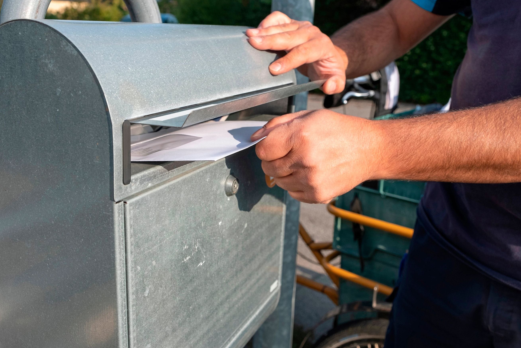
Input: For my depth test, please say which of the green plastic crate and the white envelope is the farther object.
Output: the green plastic crate
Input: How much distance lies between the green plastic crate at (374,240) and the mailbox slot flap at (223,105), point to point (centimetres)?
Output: approx. 97.3 cm
